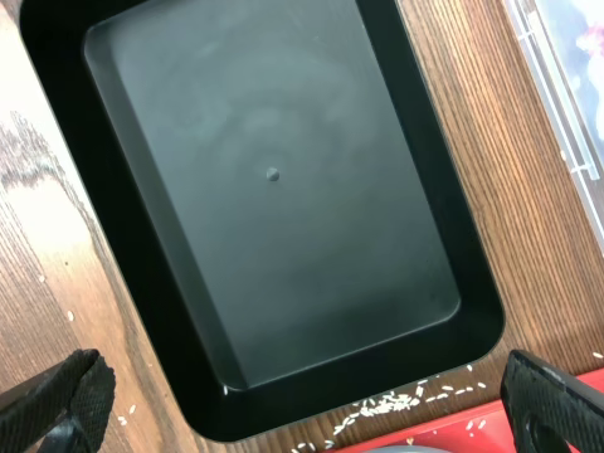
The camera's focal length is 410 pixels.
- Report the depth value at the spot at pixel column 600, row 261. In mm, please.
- 251 millimetres
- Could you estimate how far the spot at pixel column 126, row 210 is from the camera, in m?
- 0.248 metres
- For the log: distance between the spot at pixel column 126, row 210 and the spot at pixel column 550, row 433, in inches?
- 9.3 inches
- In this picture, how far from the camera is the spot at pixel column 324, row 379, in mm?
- 256 millimetres
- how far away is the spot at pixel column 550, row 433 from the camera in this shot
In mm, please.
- 79 millimetres
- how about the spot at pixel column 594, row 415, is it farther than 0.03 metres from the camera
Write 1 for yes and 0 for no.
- 1
